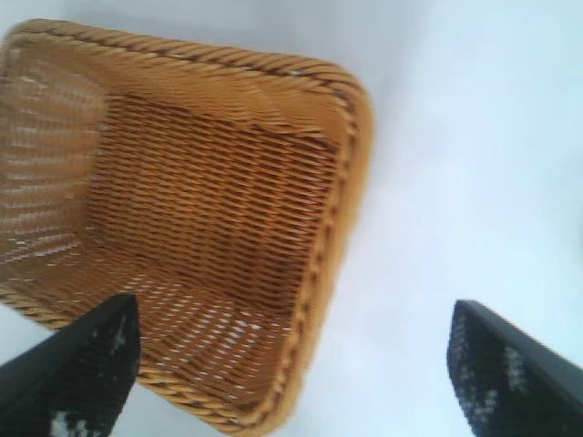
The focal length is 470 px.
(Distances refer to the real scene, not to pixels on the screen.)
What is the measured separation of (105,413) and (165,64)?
20.2 centimetres

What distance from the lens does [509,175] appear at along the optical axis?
261mm

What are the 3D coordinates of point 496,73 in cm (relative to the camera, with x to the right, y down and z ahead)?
(11.9, -8.0, 26.1)

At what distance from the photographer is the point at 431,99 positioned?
0.908 ft

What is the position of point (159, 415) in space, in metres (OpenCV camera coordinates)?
(-0.105, 0.166, 0.380)

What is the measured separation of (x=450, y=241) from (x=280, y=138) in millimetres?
130

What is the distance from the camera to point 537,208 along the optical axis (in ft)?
0.843

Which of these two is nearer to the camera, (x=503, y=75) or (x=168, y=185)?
(x=503, y=75)

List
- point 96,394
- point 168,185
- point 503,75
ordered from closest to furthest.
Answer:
point 96,394
point 503,75
point 168,185

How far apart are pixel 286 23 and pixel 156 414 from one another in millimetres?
322

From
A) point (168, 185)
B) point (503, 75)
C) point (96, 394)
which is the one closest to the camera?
point (96, 394)

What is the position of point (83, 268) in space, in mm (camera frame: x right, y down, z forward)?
(-159, 43, 360)

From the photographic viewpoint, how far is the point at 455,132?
272 millimetres

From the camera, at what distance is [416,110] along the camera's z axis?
0.281 meters

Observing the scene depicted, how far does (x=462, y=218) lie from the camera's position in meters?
0.274

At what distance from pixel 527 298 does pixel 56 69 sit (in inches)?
13.73

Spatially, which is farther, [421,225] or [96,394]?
[421,225]

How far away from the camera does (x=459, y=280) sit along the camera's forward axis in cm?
27.7

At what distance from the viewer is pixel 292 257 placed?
31.7 centimetres

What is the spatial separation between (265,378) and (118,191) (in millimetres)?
206

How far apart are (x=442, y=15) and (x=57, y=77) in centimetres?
27.1

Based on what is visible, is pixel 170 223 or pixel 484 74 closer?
pixel 484 74

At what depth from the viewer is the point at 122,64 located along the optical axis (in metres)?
0.285
